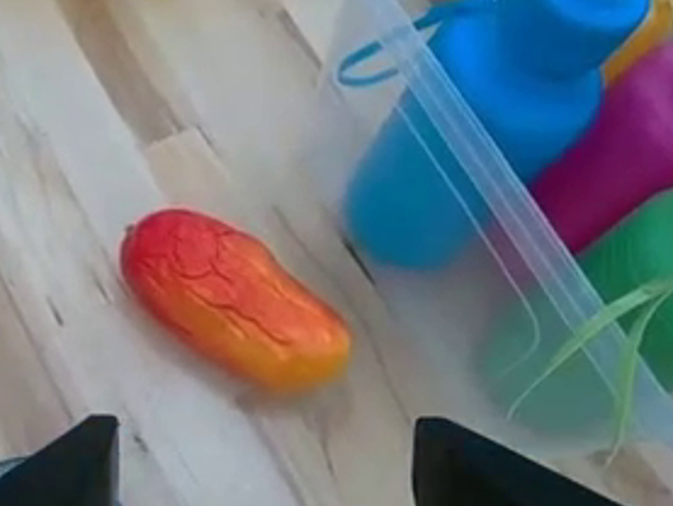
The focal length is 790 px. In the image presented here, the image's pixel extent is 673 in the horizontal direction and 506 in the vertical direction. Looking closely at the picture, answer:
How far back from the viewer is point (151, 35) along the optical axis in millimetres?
472

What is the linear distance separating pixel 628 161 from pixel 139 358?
0.236 m

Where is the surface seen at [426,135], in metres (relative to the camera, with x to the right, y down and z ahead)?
(0.035, -0.048, 0.346)

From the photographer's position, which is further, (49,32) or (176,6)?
(176,6)

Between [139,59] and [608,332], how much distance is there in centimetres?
30.7

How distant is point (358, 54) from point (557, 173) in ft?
0.354

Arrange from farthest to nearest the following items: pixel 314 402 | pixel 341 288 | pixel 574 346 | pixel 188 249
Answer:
pixel 341 288 → pixel 314 402 → pixel 188 249 → pixel 574 346

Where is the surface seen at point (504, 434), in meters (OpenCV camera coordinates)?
(0.084, 0.094, 0.424)

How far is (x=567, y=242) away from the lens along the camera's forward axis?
395mm

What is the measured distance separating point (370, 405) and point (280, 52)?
0.734 ft

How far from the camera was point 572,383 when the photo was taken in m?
0.315

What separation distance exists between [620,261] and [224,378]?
7.24 inches

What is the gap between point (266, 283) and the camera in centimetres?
36.1

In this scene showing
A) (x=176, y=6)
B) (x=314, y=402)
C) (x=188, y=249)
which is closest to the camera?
(x=188, y=249)

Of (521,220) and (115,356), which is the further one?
(115,356)

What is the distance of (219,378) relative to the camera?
1.279ft

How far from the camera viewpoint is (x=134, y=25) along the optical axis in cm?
47.2

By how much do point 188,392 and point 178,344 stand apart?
0.084ft

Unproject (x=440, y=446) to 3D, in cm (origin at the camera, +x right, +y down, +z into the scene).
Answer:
(1.2, 2.3, 9.8)

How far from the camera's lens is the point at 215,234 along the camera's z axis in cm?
36.7

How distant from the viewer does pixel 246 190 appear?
0.444m

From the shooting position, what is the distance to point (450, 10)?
35.0 centimetres
